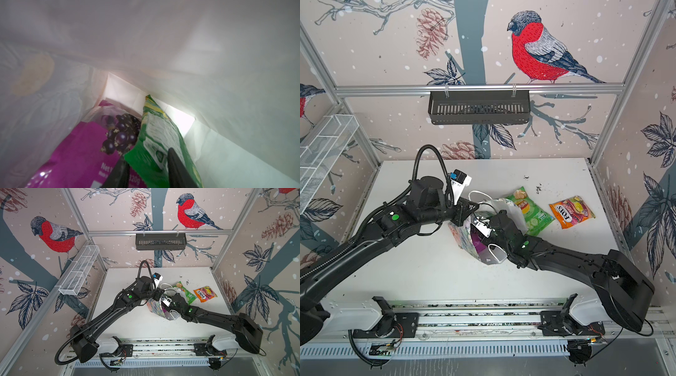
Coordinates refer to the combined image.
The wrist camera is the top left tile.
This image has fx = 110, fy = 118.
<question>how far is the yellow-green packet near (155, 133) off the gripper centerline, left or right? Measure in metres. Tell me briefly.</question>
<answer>Roughly 0.006 metres right for the yellow-green packet near (155, 133).</answer>
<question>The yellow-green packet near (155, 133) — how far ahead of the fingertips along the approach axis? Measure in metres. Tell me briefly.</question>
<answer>0.019 metres in the pointing direction.</answer>
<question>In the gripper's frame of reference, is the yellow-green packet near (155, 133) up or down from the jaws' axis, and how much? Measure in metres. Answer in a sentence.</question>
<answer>Jog 0.003 metres up.</answer>
